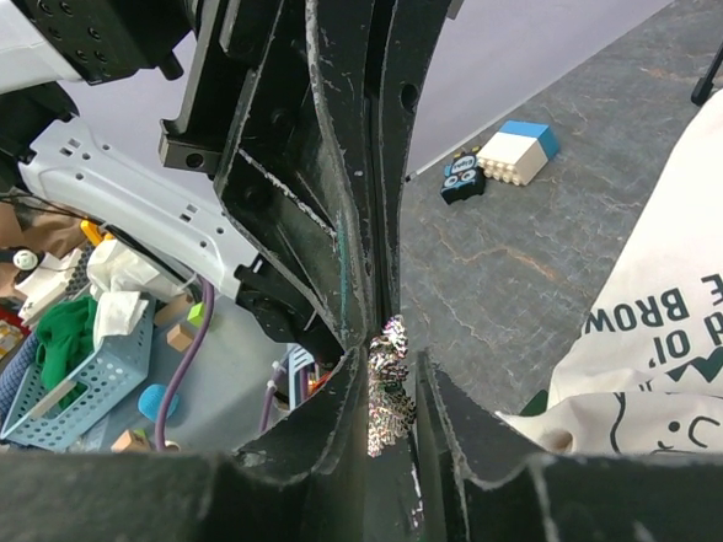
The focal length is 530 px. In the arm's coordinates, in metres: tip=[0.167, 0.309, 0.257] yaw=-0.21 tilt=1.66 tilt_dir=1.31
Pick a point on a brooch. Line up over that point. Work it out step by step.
Brooch: pixel (389, 395)
Where the gripper would land: (392, 356)
Gap right in the image ≈ -0.004 m
Gap up in the image ≈ -0.008 m
Image right, in the arm's axes = (cos(yaw), sin(yaw)) = (cos(-0.21), sin(-0.21)) = (0.978, -0.208)
Image up, in the arm's axes = (-sin(yaw), cos(yaw)) = (0.208, 0.978)
Move = gap right × image right + gap up × image up = -0.004 × (0.978, -0.208) + (-0.008) × (0.208, 0.978) = (-0.006, -0.007) m
New position = tip + move = (0.167, 0.309) + (-0.006, -0.007) = (0.161, 0.302) m
Distance to move = √((-0.006)² + (-0.007)²) = 0.009 m
Lined up to begin with (within 0.02 m)? 0.009 < 0.02, so yes
